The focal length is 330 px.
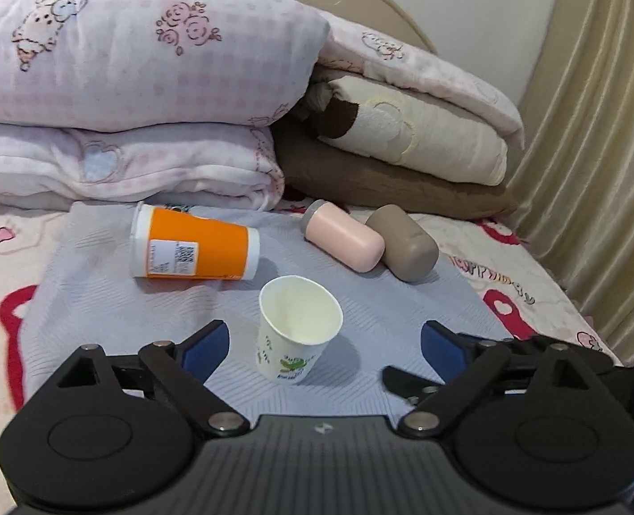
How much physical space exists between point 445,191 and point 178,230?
584 mm

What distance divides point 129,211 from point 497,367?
440 mm

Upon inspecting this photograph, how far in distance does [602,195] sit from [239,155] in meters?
1.084

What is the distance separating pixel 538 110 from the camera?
988mm

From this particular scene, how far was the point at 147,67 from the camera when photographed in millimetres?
305

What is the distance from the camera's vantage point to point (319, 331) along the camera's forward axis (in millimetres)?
265

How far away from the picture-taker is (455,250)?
2.095 feet

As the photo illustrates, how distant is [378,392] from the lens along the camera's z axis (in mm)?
299

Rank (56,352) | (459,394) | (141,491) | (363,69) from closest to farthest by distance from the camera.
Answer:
(141,491) → (459,394) → (56,352) → (363,69)

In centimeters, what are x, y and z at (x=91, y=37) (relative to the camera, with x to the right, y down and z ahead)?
(-26.8, -25.6, 25.9)

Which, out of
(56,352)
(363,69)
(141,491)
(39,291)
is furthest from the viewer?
(363,69)

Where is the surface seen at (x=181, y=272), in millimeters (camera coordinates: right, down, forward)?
(-135, 15, 312)

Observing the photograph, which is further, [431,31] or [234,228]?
[431,31]

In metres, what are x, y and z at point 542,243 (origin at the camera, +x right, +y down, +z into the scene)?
(0.835, -0.045, 1.033)

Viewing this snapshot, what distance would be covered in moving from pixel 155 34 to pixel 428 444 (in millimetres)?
428

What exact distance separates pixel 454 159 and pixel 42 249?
74.2 centimetres

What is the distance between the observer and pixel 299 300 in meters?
0.279

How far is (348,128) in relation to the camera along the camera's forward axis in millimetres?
538

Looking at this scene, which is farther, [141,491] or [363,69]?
[363,69]

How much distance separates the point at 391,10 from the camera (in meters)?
0.760

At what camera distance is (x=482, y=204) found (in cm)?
73.4

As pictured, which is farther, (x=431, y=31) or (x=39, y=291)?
(x=431, y=31)

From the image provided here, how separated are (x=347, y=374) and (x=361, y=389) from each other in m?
0.022
